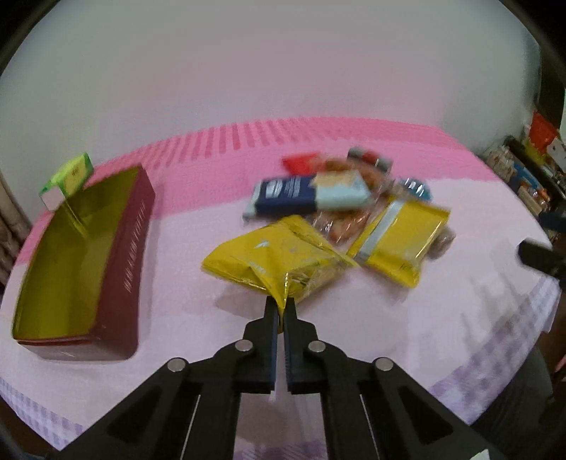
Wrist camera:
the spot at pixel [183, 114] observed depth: 0.385 m
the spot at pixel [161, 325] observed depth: 0.155 m
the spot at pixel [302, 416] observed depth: 0.107 m
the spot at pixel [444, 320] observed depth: 0.150 m
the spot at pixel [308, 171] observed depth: 0.257 m
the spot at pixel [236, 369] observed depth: 0.068 m
